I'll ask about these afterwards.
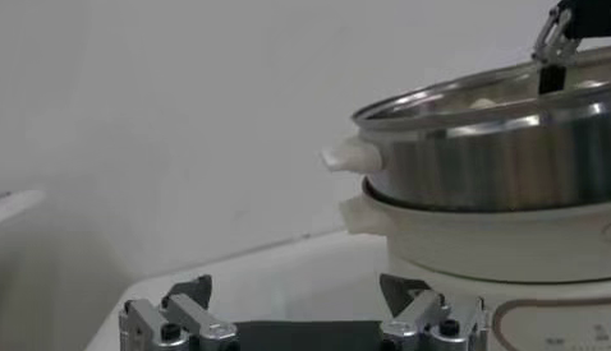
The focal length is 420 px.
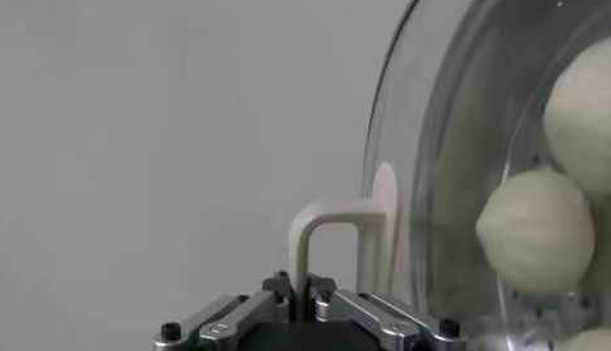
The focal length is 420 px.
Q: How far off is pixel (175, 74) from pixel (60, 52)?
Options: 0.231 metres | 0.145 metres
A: 0.145 metres
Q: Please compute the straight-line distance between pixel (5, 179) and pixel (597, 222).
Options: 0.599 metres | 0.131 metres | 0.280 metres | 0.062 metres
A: 0.599 metres
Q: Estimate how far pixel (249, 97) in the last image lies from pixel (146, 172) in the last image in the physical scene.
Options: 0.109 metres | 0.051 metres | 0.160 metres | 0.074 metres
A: 0.160 metres
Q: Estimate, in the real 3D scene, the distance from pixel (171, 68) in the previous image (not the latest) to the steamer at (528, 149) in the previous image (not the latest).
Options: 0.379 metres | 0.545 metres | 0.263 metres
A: 0.545 metres
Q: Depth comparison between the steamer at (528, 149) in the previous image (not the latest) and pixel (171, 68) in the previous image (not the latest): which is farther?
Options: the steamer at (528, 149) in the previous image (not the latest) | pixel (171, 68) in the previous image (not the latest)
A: pixel (171, 68) in the previous image (not the latest)
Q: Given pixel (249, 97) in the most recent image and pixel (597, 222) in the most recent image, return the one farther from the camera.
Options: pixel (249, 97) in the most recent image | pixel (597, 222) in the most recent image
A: pixel (249, 97) in the most recent image
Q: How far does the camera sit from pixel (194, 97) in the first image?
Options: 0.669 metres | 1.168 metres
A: 0.669 metres
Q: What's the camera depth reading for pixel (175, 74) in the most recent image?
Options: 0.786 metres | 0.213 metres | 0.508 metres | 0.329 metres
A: 0.508 metres
